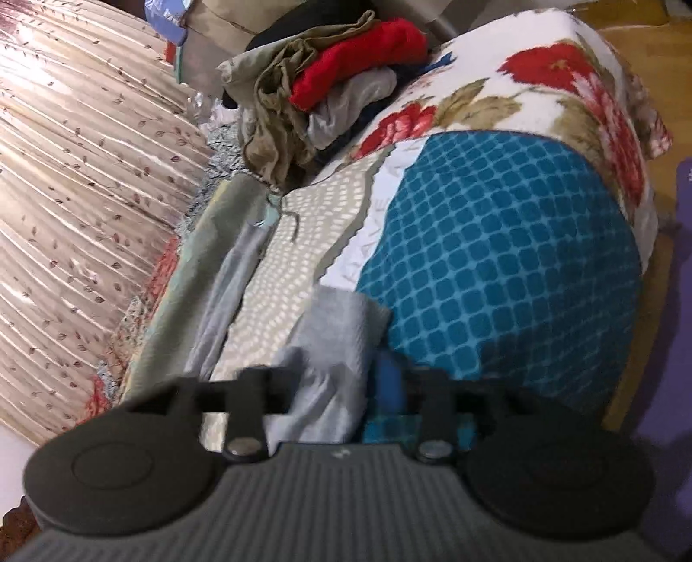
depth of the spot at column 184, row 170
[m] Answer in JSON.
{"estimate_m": 1.272}
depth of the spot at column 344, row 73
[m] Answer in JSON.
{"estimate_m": 0.320}
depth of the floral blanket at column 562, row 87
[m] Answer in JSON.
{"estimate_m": 0.163}
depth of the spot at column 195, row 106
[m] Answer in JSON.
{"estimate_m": 1.200}
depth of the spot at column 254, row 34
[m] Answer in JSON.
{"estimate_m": 0.531}
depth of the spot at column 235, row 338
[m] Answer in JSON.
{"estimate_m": 0.449}
